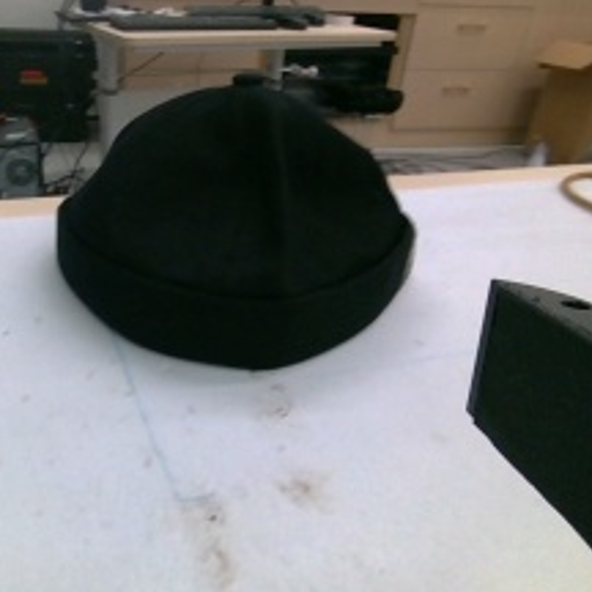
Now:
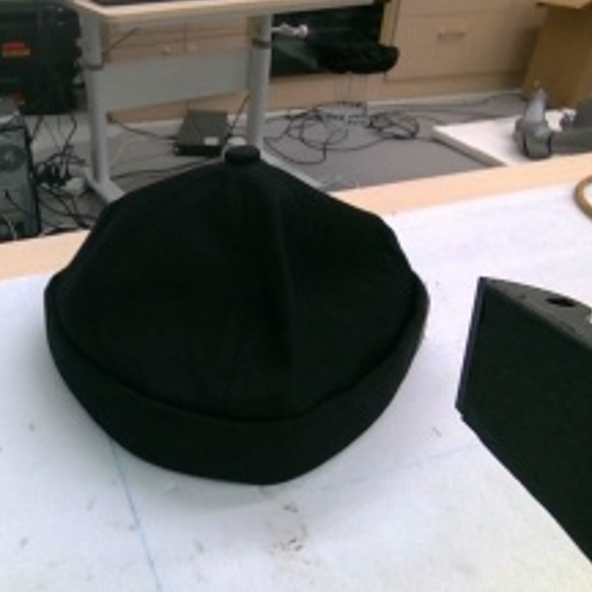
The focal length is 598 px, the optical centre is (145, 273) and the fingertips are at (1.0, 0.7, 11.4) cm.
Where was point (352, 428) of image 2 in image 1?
[339, 329]
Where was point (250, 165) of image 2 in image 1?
[255, 86]
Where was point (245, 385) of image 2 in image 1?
[242, 267]
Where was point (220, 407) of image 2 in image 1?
[217, 287]
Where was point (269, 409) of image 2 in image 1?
[264, 289]
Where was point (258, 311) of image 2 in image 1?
[255, 208]
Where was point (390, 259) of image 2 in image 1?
[380, 195]
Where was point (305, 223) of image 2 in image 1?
[302, 138]
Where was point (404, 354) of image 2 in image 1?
[391, 270]
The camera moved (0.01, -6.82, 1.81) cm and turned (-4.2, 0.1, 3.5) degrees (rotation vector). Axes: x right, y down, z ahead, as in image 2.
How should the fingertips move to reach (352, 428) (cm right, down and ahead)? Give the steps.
In image 1: (339, 329)
Lens distortion: small
Without the rotation = (339, 329) rotated by (4.2, -0.1, -3.5) degrees = (339, 273)
Disparity in y = 273 − 428 = -155 px
Pixels from centre = 273 − 273 = 0 px
Depth = (focal length × move down − pixels from centre × move ahead) / disparity = (598 × (-6.82) − 0 × 1.81) / (-155) = (-4078.36 − 0) / (-155) = -4078.36 / (-155) = 26.3 cm
Right of the camera = (x − centre x) × depth / focal length = (352 − 145) × 26.3 / 598 = 9.1 cm
Down from the camera = (y − centre y) × depth / focal length = (428 − 273) × 26.3 / 598 = 6.8 cm
Offset = (right, down, depth) − fingertips = (9.1, 6.8, 26.3) − (1.0, 0.7, 11.4) = (8.1, 6.1, 14.9) cm
Is that point where the fingertips would close? no
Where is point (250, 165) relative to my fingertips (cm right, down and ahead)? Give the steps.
In image 1: (255, 86)
Lens distortion: small
Without the rotation = (255, 86) rotated by (4.2, -0.1, -3.5) degrees = (244, 30)
Disparity in y = 30 − 165 = -135 px
Pixels from centre = 30 − 273 = -243 px
Depth = (focal length × move down − pixels from centre × move ahead) / disparity = (598 × (-6.82) − (-243) × 1.81) / (-135) = (-4078.36 − (-439.83)) / (-135) = -3638.53 / (-135) = 27.0 cm
Right of the camera = (x − centre x) × depth / focal length = (250 − 145) × 27.0 / 598 = 4.7 cm
Down from the camera = (y − centre y) × depth / focal length = (165 − 273) × 27.0 / 598 = -4.9 cm
Offset = (right, down, depth) − fingertips = (4.7, -4.9, 27.0) − (1.0, 0.7, 11.4) = (3.7, -5.6, 15.6) cm
Is that point where the fingertips would close? no
